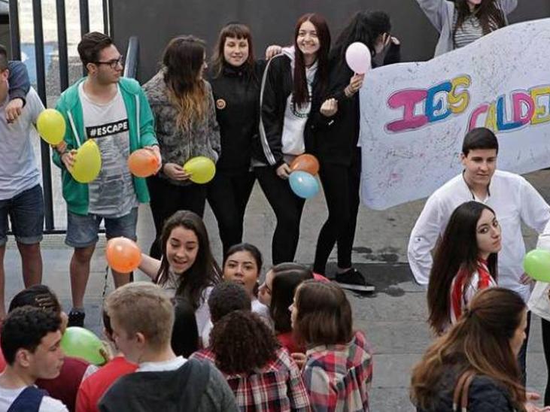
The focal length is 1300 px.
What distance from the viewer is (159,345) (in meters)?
4.05

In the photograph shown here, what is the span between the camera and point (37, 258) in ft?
24.0

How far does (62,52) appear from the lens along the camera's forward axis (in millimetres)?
8020

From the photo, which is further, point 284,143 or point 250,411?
point 284,143

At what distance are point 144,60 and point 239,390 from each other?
19.3ft

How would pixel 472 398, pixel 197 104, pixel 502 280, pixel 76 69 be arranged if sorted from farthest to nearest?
1. pixel 76 69
2. pixel 197 104
3. pixel 502 280
4. pixel 472 398

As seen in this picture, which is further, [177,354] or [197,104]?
[197,104]

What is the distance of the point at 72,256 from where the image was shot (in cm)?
748

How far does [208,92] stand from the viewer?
23.5ft

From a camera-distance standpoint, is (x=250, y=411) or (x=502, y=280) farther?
(x=502, y=280)

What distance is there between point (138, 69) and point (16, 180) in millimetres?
3018

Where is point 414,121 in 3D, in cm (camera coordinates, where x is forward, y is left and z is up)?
(797, -86, 52)

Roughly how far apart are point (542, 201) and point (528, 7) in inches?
160

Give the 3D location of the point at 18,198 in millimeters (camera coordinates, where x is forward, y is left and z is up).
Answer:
(7060, 1389, 39)

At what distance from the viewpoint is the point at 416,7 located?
9.81 metres

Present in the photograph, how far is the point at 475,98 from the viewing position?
26.7 ft

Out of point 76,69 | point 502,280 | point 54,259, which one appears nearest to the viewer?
point 502,280

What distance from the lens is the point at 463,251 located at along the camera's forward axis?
5442 millimetres

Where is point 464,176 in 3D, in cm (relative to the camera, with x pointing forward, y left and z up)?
(604, -88, 14)

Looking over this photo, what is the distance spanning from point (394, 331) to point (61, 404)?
11.3 feet

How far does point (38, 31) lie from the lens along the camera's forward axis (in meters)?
8.03

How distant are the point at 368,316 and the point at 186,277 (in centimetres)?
201

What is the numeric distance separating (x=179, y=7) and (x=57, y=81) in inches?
118
